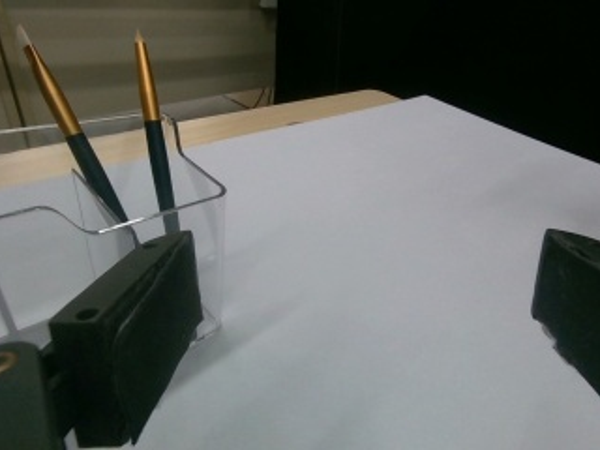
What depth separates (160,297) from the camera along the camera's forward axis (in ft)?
0.22

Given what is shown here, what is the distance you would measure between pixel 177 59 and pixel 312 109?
1220 millimetres

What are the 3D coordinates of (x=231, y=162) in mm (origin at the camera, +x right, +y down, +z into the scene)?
(-63, -58, 382)

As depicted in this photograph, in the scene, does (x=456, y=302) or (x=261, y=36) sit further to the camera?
(x=261, y=36)

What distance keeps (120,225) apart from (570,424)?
231 millimetres

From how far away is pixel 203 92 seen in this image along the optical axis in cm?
176.2

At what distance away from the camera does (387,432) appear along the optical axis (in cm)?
18.5

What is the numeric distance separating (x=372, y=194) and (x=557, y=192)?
0.22m

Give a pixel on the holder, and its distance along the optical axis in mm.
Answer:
[42, 254], 133 mm

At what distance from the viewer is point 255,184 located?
0.35 meters

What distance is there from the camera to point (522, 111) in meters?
1.15

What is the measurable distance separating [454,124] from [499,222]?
0.817ft

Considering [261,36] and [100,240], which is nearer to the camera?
[100,240]

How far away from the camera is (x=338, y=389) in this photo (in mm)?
201

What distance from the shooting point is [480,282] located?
28.3cm

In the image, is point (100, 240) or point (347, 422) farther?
point (347, 422)

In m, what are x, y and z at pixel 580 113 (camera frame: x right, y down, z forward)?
(0.750, -0.299, 1.032)

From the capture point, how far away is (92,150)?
0.17m
